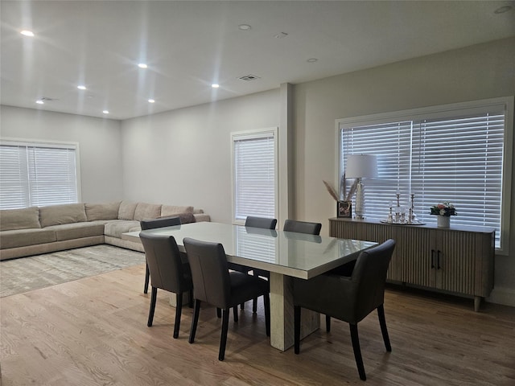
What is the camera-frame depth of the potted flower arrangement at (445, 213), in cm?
352.5
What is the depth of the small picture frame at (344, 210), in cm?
434.0
